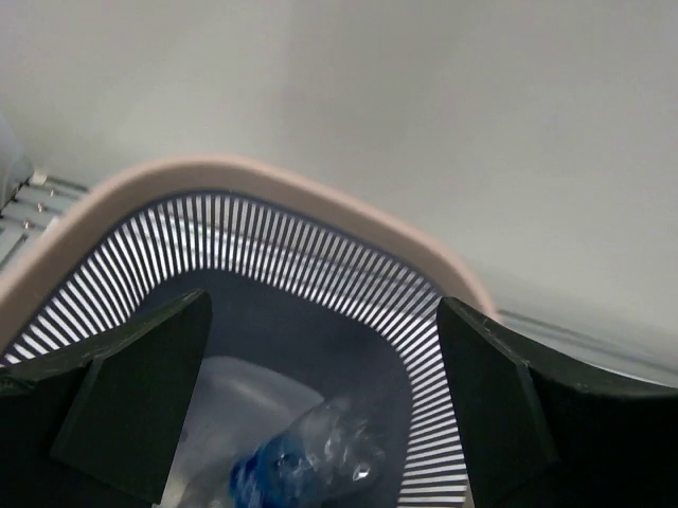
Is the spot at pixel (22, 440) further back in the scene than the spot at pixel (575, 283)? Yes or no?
No.
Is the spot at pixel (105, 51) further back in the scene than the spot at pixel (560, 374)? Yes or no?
Yes.
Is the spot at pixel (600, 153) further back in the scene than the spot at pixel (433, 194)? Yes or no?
No.
